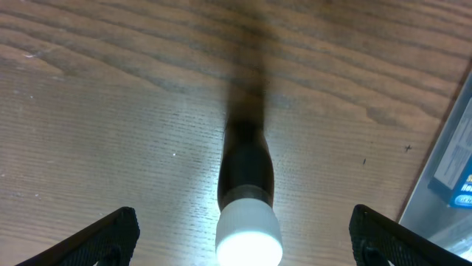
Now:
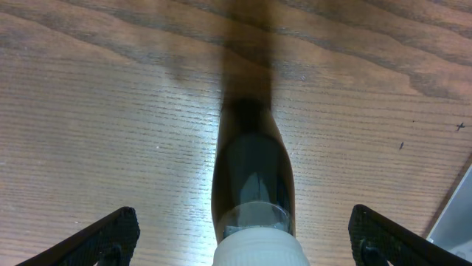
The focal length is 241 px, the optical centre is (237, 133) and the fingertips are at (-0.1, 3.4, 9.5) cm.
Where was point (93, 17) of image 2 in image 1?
[139, 58]
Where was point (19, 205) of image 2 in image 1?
[57, 196]
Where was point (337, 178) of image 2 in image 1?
[315, 186]
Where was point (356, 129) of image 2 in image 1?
[328, 147]
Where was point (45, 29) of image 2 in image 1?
[103, 64]
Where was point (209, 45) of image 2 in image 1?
[219, 80]
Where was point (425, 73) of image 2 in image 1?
[377, 107]
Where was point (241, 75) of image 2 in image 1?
[242, 103]
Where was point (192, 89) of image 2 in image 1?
[204, 111]
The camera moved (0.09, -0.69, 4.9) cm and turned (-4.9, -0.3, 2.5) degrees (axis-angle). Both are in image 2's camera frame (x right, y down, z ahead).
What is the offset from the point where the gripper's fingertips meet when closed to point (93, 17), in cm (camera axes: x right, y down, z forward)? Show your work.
In image 1: (139, 58)
Lens distortion: small
Corrected for the turn = (139, 58) rotated by (4.9, 0.3, -2.5) degrees = (134, 39)
Disparity in x = 134 - 93 = 41 px
Pixels from centre = 134 - 237 = -103 px
Depth = (focal length * move right - pixels from centre * move ahead) / disparity = (241 * 0.09 - (-103) * 4.9) / 41 = (21.69 - (-504.7)) / 41 = 526.39 / 41 = 12.8 cm
Right of the camera ≈ -7.8 cm
Down from the camera ≈ -6.3 cm
From the fingertips = (right, down, depth) - fingertips = (-7.8, -6.3, 12.8) - (-0.1, 3.4, 9.5) = (-7.7, -9.7, 3.3) cm
Between the fingers? no
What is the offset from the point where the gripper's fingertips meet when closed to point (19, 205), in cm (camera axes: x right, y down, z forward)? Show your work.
In image 1: (57, 196)
Lens distortion: small
Corrected for the turn = (57, 196) rotated by (4.9, 0.3, -2.5) degrees = (65, 182)
Disparity in x = 65 - 19 = 46 px
Pixels from centre = 65 - 237 = -172 px
Depth = (focal length * move right - pixels from centre * move ahead) / disparity = (241 * 0.09 - (-172) * 4.9) / 46 = (21.69 - (-842.8)) / 46 = 864.49 / 46 = 18.8 cm
Right of the camera ≈ -17.3 cm
Down from the camera ≈ 5.7 cm
From the fingertips = (right, down, depth) - fingertips = (-17.3, 5.7, 18.8) - (-0.1, 3.4, 9.5) = (-17.2, 2.3, 9.3) cm
Between the fingers? no
